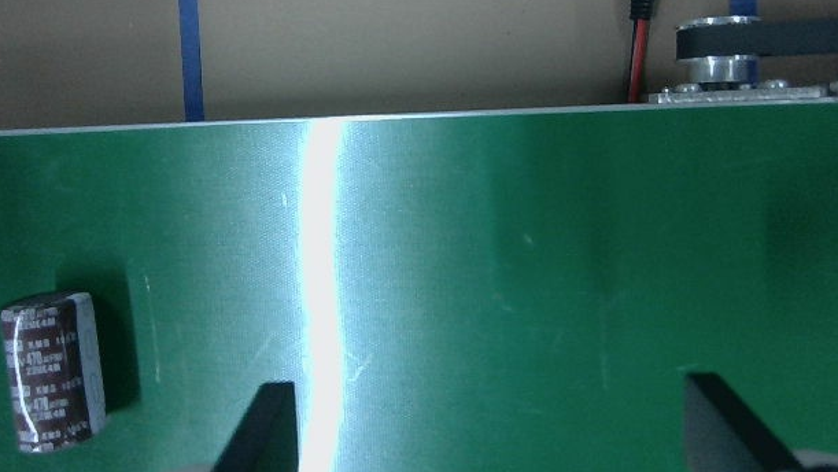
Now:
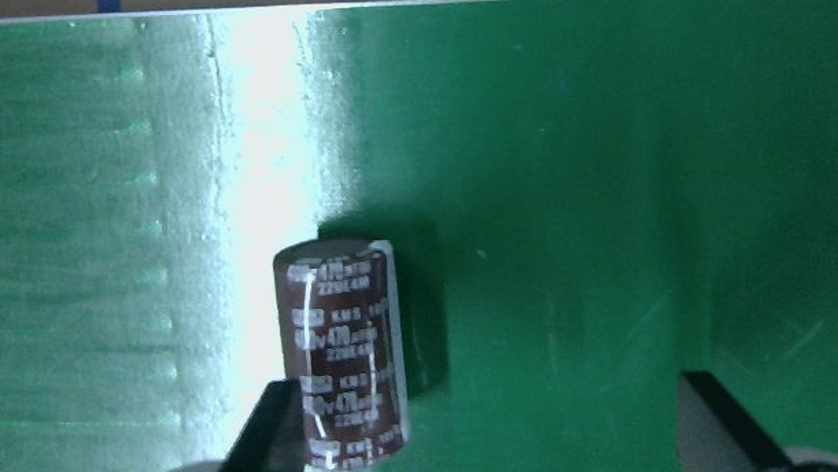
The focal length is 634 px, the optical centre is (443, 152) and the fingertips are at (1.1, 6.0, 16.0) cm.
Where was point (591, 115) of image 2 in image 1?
[571, 207]
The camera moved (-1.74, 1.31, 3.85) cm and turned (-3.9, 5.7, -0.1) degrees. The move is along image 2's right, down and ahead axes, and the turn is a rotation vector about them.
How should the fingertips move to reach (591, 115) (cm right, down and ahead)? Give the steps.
In image 1: (571, 207)
Lens distortion: small
With the camera's turn undone = (571, 207) rotated by (3.9, -5.7, 0.1) degrees = (506, 163)
Disparity in x = 506 - 591 = -85 px
Pixels from centre = 506 - 443 = 63 px
Depth = (focal length * move right - pixels from centre * move ahead) / disparity = (634 * (-1.74) - 63 * 3.85) / (-85) = (-1103.16 - 242.55) / (-85) = -1345.71 / (-85) = 15.8 cm
Right of the camera = (x - centre x) * depth / focal length = (591 - 443) * 15.8 / 634 = 3.7 cm
Down from the camera = (y - centre y) * depth / focal length = (115 - 152) * 15.8 / 634 = -0.9 cm
From the fingertips = (right, down, depth) - fingertips = (3.7, -0.9, 15.8) - (1.1, 6.0, 16.0) = (2.6, -6.9, -0.2) cm
Would the fingertips close on that exact spot? no
